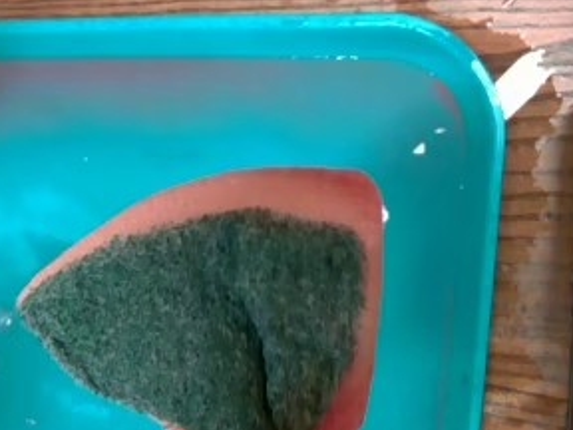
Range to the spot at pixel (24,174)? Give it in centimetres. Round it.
31 centimetres
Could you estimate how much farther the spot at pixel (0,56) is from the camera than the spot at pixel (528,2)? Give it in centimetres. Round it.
6 centimetres
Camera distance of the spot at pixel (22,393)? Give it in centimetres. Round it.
33 centimetres
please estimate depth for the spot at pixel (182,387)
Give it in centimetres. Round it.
9 centimetres
